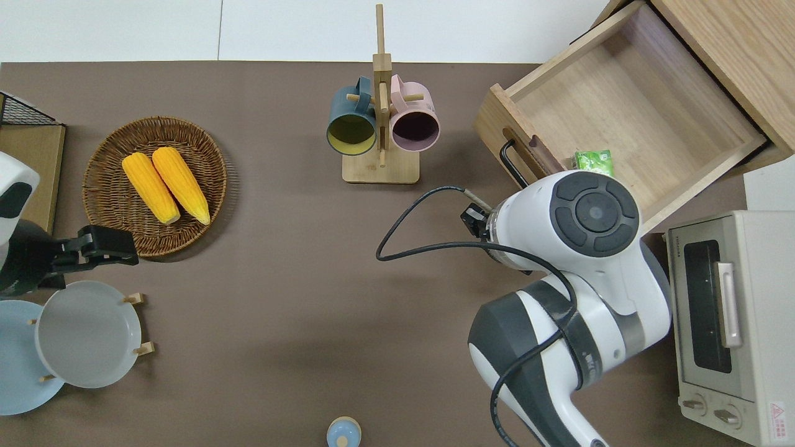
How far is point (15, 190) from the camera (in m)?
0.344
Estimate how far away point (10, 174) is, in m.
0.343
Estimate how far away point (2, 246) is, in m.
0.347
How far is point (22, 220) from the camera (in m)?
0.393
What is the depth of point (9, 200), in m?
0.342
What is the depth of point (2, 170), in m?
0.342
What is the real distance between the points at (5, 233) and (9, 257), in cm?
3.0
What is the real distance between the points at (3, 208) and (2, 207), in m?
0.001
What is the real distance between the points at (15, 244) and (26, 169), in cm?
7.0
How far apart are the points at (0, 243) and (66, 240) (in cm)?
8.2
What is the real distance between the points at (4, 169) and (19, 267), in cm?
8.8
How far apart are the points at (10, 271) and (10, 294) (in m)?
0.038
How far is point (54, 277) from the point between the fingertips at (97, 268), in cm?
4.4
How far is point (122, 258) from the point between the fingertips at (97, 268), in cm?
7.0
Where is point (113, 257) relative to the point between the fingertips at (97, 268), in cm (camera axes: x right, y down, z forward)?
5.2, -1.7, -4.8
